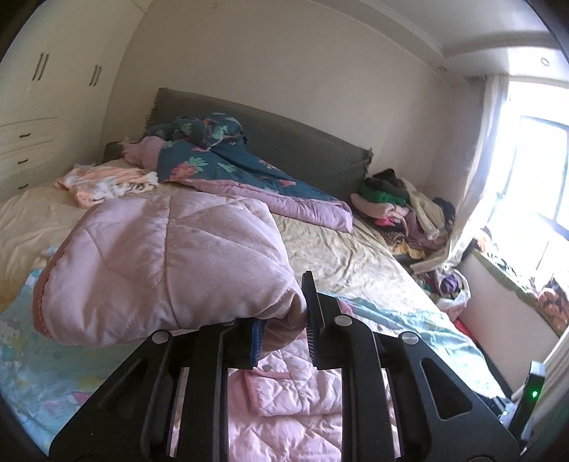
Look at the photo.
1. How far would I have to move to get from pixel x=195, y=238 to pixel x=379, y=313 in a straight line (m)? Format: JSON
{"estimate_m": 0.66}
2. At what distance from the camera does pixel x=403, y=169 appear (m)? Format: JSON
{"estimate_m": 2.23}
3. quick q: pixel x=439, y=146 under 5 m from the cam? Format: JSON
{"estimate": true}
